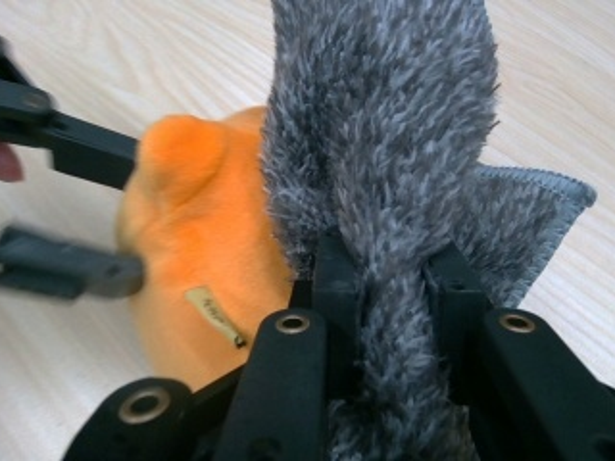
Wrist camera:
ok so the spot at pixel (560, 369) and the spot at pixel (49, 402), which one is further away from the camera in this shot
Reply in plain English.
Answer: The spot at pixel (49, 402) lies farther out.
What's the length of the vector from the spot at pixel (198, 68) to the spot at pixel (412, 219)? Reply in plain English.
Answer: Somewhere around 0.251m.
Looking at this photo, what's the depth of the spot at pixel (414, 79)? Reply in plain English.
Answer: 0.083m.
Let me know whether the spot at pixel (198, 68) is farther from the camera than 0.5m. Write 1 for yes and 0 for no.
Answer: 0
Give me the range from the camera to the spot at pixel (10, 33). Reply in plain English.
Answer: It's 0.306m away.
How far is the spot at pixel (414, 79) away from the spot at pixel (560, 369)? Reply in plain English.
Answer: My estimate is 0.059m.
